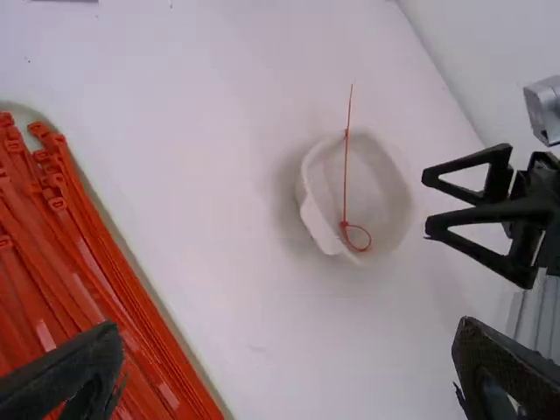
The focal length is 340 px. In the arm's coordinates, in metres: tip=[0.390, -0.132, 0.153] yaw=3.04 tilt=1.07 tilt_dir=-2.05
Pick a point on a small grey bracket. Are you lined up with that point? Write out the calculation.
Small grey bracket: at (541, 94)
Where the gripper would land if it went straight down: (137, 372)
Error right in the picture ≈ 0.185 m
Error up in the picture ≈ 0.171 m
Picture right, in the arm's axes = (cos(yaw), sin(yaw)) = (cos(3.04), sin(3.04)) = (-0.995, 0.101)
Picture up, in the arm's axes = (-sin(yaw), cos(yaw)) = (-0.101, -0.995)
Move = error right × picture right + error up × picture up = 0.185 × (-0.995, 0.101) + 0.171 × (-0.101, -0.995) = (-0.201, -0.151) m
Goal = tip + move = (0.390, -0.132) + (-0.201, -0.151) = (0.189, -0.283) m
Length of the move = √((-0.201)² + (-0.151)²) = 0.251 m
Lined up (within 0.02 m)? 0.251 ≥ 0.02, so no
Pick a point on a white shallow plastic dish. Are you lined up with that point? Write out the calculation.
White shallow plastic dish: at (380, 197)
Where the gripper would land if it went straight down: (137, 372)
Error right in the picture ≈ 0.277 m
Error up in the picture ≈ 0.231 m
Picture right, in the arm's axes = (cos(yaw), sin(yaw)) = (cos(3.04), sin(3.04)) = (-0.995, 0.101)
Picture up, in the arm's axes = (-sin(yaw), cos(yaw)) = (-0.101, -0.995)
Move = error right × picture right + error up × picture up = 0.277 × (-0.995, 0.101) + 0.231 × (-0.101, -0.995) = (-0.299, -0.202) m
Goal = tip + move = (0.390, -0.132) + (-0.299, -0.202) = (0.091, -0.334) m
Length of the move = √((-0.299)² + (-0.202)²) = 0.361 m
Lined up (within 0.02 m)? 0.361 ≥ 0.02, so no
